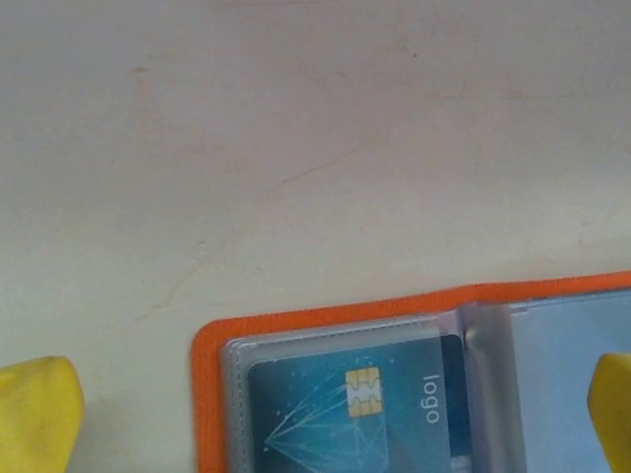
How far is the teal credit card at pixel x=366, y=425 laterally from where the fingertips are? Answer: 0.8 cm right
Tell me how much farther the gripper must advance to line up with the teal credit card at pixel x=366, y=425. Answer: 1.6 cm
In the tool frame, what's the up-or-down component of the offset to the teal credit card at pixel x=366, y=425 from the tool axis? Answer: 3.1 cm down
